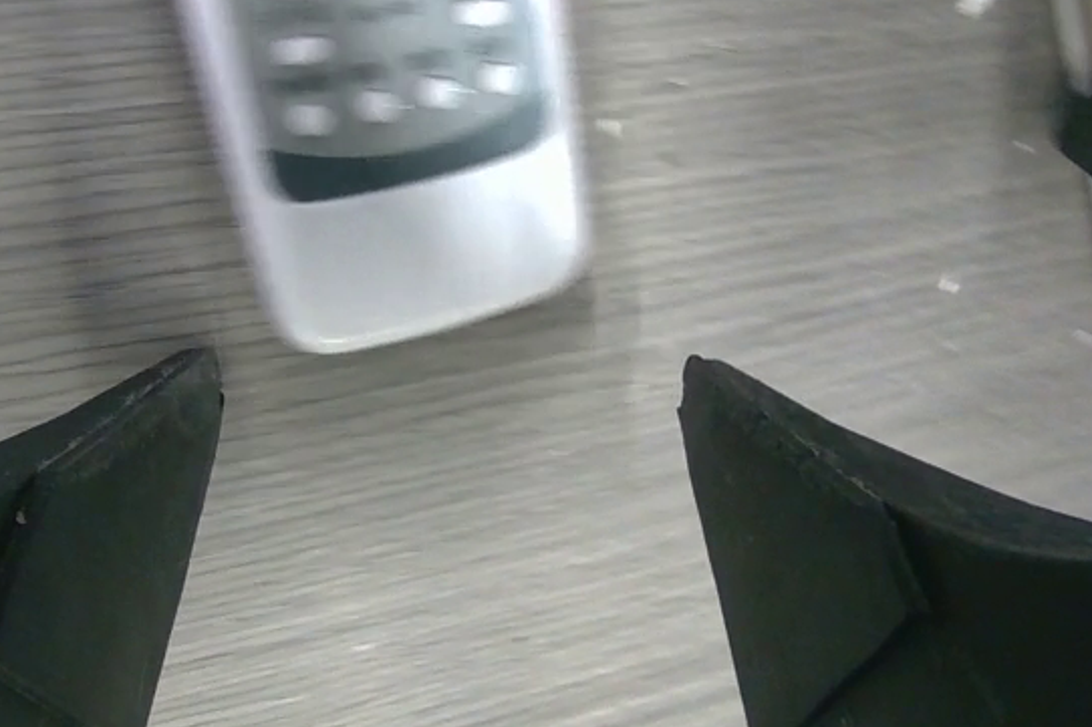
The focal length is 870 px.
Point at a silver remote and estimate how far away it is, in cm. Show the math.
Location: (385, 49)
Opposite edges: (197, 75), (565, 30)
Apparent size = √((565 - 197)² + (75 - 30)²) = 371 px
Actual size ≈ 5.5 cm
Depth = focal length · actual size / apparent size = 870 · 5.5 / 371 = 12.9 cm
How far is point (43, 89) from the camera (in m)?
0.130
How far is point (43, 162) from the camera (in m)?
0.133
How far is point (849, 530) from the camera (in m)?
0.086
